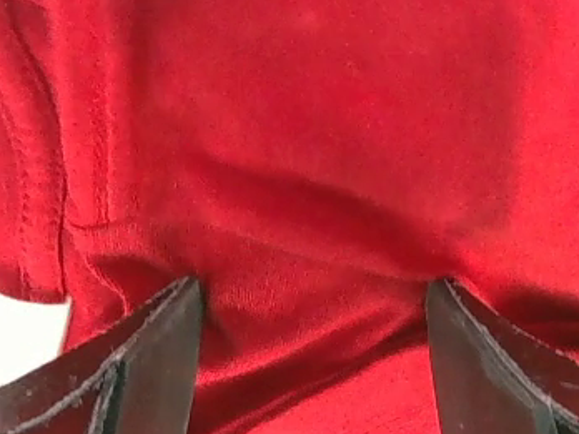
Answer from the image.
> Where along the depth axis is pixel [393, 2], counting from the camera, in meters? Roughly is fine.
Approx. 0.12 meters.
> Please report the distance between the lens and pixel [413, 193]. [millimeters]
Approx. 132 millimeters.
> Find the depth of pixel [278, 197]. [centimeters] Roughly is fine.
Approx. 13 centimeters.
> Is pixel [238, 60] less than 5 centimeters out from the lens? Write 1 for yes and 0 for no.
0
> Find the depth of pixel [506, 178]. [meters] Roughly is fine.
Approx. 0.13 meters.
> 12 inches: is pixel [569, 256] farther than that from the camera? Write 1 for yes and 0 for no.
0
